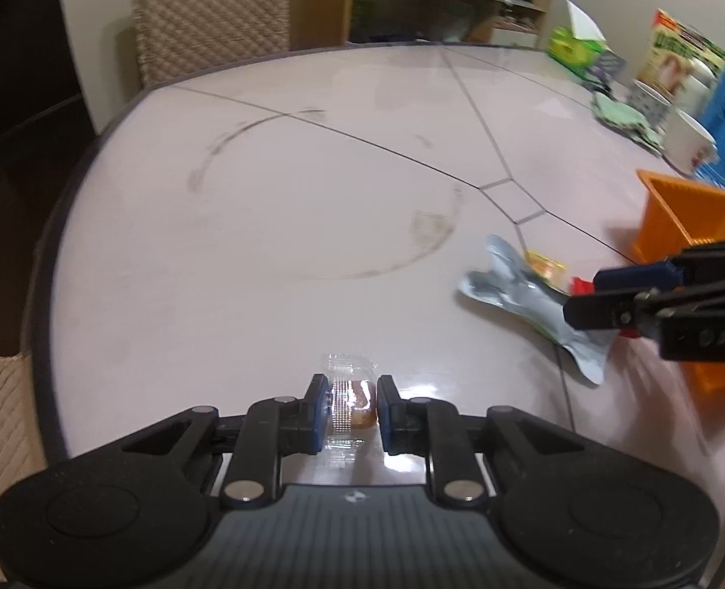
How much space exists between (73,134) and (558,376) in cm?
235.7

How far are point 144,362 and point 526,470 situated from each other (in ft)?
0.645

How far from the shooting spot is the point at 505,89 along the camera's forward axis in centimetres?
45.4

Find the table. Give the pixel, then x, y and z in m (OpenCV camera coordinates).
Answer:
[273,215], at (-0.063, -0.056, 0.256)

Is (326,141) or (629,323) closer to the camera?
(629,323)

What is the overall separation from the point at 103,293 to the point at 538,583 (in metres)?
0.261

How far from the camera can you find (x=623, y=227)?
0.304m

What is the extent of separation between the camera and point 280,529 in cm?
5.0

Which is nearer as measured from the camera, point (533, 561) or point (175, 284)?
point (533, 561)

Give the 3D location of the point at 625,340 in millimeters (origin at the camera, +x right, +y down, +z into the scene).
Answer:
(195, 34, 227)

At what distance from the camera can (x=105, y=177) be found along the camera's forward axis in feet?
0.886

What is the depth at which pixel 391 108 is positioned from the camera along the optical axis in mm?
366

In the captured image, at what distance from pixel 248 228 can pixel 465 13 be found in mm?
1324

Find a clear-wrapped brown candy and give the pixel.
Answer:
(356, 402)

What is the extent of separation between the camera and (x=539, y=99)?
0.456 m

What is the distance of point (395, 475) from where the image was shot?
167 millimetres

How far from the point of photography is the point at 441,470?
0.220 feet

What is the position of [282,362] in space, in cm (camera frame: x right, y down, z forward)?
(-4.3, 3.6, 19.5)

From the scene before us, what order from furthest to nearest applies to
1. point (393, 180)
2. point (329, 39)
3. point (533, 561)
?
point (329, 39) > point (393, 180) > point (533, 561)
